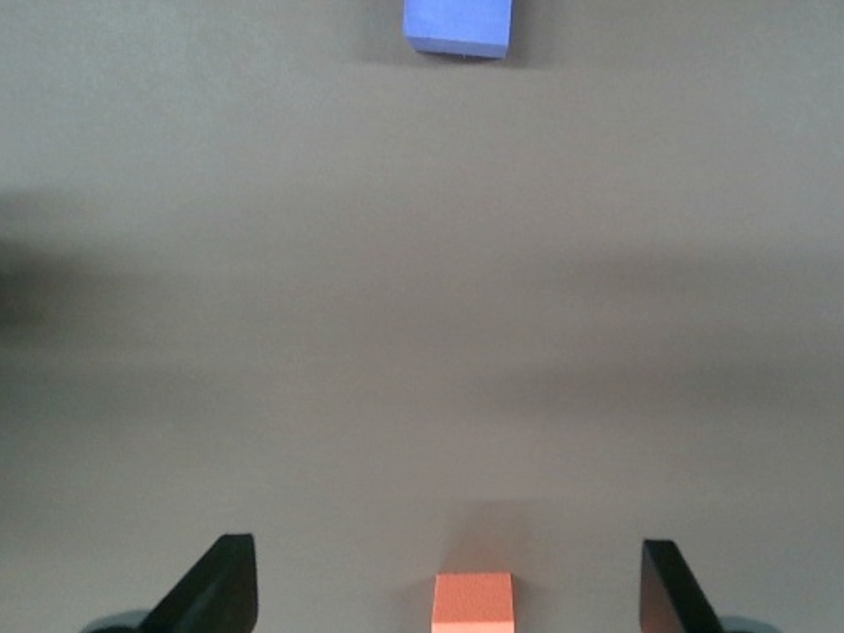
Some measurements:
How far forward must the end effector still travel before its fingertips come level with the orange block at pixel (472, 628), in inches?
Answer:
11 in more.
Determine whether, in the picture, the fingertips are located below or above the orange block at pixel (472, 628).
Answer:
In the picture, the fingertips are above the orange block at pixel (472, 628).
